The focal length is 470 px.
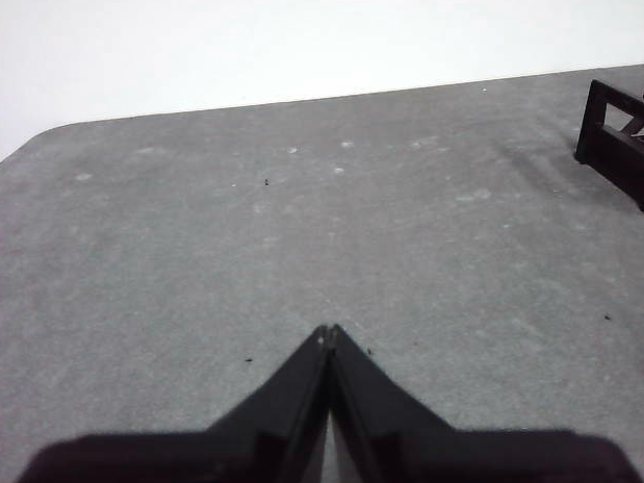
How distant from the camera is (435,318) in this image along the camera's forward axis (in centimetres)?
30.0

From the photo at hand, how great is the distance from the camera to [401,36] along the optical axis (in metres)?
0.695

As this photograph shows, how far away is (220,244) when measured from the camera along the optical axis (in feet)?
1.302

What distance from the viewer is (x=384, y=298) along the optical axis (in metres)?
0.321

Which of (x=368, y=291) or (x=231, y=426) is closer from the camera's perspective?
(x=231, y=426)

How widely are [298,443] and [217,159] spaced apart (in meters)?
0.505

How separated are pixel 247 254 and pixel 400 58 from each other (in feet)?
1.546

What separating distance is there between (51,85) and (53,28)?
80 mm

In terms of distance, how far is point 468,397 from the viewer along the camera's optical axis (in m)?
0.249

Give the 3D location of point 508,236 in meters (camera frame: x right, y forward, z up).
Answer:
(0.145, 0.368, 0.004)

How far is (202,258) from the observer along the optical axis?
0.381 m

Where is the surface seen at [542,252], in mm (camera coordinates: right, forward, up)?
(163, 348, -8)

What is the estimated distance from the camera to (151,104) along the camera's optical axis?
0.716 metres

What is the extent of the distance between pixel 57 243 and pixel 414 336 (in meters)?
0.323

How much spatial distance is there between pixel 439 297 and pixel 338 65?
497 millimetres

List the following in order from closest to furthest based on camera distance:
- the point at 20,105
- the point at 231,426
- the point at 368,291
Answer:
1. the point at 231,426
2. the point at 368,291
3. the point at 20,105

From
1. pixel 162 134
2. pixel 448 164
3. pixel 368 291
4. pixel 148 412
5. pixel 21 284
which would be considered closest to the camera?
pixel 148 412

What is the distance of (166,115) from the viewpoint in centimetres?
72.6

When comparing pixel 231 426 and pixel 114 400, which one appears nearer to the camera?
pixel 231 426

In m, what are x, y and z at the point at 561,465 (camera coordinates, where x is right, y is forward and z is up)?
(0.026, 0.051, -0.025)

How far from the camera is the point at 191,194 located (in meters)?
0.483

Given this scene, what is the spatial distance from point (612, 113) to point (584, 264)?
32.3 cm

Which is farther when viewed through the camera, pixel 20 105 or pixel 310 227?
pixel 20 105
